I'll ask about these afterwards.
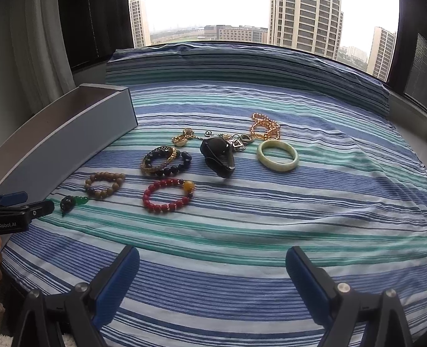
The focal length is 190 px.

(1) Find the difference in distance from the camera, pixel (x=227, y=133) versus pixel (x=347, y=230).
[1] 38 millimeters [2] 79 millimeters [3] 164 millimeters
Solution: 3
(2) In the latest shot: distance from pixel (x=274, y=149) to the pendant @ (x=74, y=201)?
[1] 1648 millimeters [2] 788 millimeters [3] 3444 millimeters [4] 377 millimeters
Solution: 4
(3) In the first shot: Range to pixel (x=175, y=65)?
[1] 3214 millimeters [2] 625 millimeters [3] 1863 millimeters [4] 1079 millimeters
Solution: 2
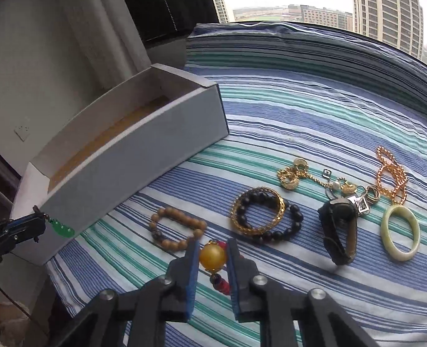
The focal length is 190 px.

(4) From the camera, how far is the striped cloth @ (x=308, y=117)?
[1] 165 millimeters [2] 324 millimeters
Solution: 2
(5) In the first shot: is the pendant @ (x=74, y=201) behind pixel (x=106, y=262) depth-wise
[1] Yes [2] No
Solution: 1
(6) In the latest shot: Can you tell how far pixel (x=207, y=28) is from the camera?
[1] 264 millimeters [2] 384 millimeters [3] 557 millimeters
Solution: 3
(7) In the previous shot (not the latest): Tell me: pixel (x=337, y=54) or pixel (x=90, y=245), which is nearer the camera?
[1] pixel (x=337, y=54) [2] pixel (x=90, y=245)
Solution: 2
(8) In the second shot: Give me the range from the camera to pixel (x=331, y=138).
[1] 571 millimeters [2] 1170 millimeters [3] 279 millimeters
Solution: 3
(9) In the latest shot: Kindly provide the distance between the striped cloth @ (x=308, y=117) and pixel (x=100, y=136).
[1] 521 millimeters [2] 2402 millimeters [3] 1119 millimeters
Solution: 1
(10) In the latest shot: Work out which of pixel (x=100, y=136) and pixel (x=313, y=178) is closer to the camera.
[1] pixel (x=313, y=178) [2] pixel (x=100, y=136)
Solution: 1
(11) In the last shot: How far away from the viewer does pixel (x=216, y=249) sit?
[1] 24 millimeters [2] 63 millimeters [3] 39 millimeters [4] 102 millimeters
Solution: 4
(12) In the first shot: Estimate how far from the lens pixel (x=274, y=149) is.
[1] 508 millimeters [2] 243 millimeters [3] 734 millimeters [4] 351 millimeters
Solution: 4
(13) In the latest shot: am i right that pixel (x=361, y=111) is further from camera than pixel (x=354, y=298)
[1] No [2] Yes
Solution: 2
